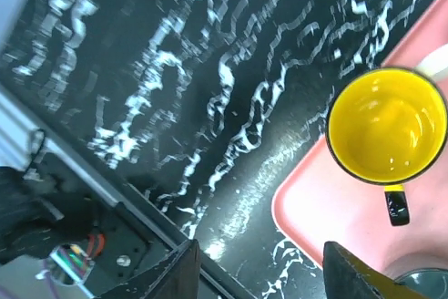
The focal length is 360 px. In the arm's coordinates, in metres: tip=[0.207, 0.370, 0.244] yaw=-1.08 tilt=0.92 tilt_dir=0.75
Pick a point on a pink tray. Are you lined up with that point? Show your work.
Pink tray: at (320, 206)
Going straight down, the gripper lands at: (335, 222)
Offset right in the image ≈ -0.015 m
Offset up in the image ≈ 0.017 m
Image right, in the arm's axes = (cos(yaw), sin(yaw)) = (cos(-1.08), sin(-1.08)) = (0.471, -0.882)
Image up, in the arm's axes = (-sin(yaw), cos(yaw)) = (0.882, 0.471)
Move = offset right * image right + offset up * image up = -0.015 * (0.471, -0.882) + 0.017 * (0.882, 0.471) = (0.008, 0.021) m
New position = tip + move = (0.207, 0.370) + (0.008, 0.021) = (0.215, 0.391) m
Distance to move = sqrt(0.008^2 + 0.021^2) = 0.022 m
Lined up (within 0.02 m)? 0.022 >= 0.02, so no
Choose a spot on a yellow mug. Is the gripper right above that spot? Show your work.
Yellow mug: at (387, 127)
Going straight down, the gripper lands at: (335, 222)
Offset right in the image ≈ 0.052 m
Offset up in the image ≈ 0.090 m
Image right, in the arm's axes = (cos(yaw), sin(yaw)) = (cos(-1.08), sin(-1.08)) = (0.471, -0.882)
Image up, in the arm's axes = (-sin(yaw), cos(yaw)) = (0.882, 0.471)
Move = offset right * image right + offset up * image up = 0.052 * (0.471, -0.882) + 0.090 * (0.882, 0.471) = (0.104, -0.003) m
New position = tip + move = (0.207, 0.370) + (0.104, -0.003) = (0.311, 0.367) m
Distance to move = sqrt(0.104^2 + (-0.003)^2) = 0.104 m
Lined up (within 0.02 m)? 0.104 >= 0.02, so no
